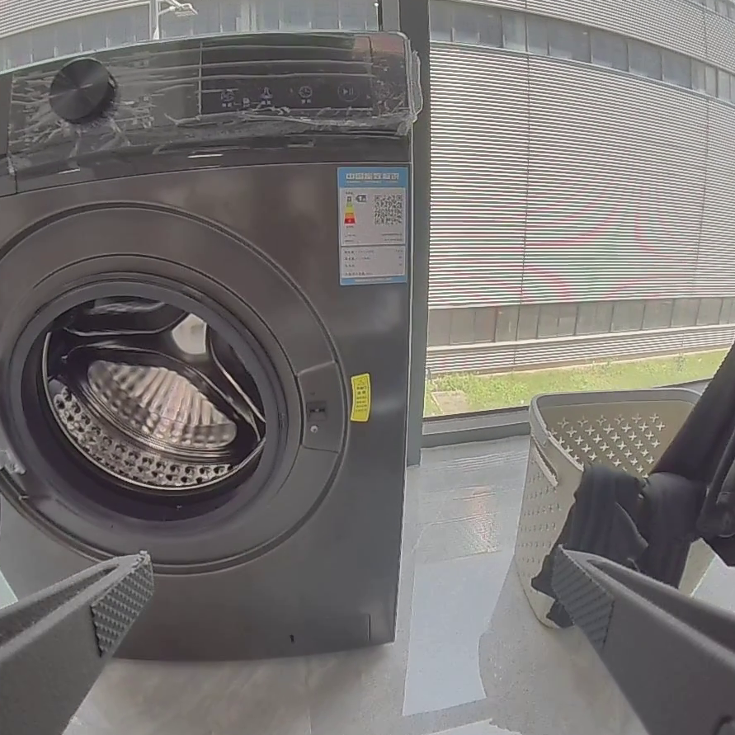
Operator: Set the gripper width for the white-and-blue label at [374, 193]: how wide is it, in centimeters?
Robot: About 6.5 cm.
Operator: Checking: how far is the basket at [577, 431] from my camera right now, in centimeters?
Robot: About 73.0 cm.
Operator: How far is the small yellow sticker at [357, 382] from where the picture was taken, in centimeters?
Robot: About 44.1 cm.
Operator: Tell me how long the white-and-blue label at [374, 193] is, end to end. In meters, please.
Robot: About 0.110 m.
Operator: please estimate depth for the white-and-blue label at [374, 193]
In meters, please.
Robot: About 0.382 m.
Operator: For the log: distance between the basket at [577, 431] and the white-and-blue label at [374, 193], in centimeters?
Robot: About 61.3 cm.
